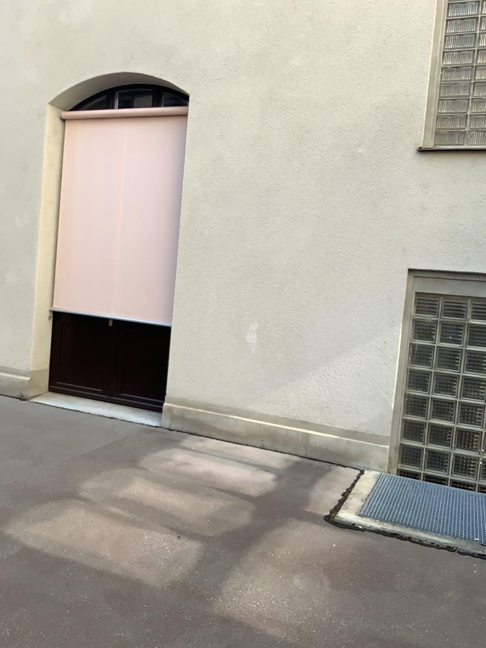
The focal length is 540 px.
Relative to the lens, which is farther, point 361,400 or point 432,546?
point 361,400

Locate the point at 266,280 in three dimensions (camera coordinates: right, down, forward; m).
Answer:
(0.19, -0.36, 4.82)

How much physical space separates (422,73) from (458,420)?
9.06ft

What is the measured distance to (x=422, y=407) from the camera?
4434 mm

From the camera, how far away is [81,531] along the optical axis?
118 inches

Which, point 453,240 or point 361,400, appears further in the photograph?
point 361,400

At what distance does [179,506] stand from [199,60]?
387 cm

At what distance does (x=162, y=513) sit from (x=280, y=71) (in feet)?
12.2

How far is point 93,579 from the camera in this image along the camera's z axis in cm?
254

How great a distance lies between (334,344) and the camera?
4598 mm

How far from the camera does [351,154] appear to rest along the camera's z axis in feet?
14.8

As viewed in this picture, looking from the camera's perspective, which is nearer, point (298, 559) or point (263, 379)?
point (298, 559)

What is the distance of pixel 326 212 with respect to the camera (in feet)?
15.1

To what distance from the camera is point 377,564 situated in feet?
9.53

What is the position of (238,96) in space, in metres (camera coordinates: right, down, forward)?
(-0.05, -2.02, 4.86)

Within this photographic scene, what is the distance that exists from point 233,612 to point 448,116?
150 inches

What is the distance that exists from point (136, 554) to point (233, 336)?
2443 millimetres

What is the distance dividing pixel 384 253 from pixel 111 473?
2715mm

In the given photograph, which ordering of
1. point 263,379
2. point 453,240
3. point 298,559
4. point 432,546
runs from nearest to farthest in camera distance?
1. point 298,559
2. point 432,546
3. point 453,240
4. point 263,379

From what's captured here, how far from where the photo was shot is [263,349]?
4.84 m

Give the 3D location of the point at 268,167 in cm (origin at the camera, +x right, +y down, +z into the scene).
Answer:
(21, -136, 478)

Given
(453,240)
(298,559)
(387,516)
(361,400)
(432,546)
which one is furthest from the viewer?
(361,400)

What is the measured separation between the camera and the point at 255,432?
15.9ft
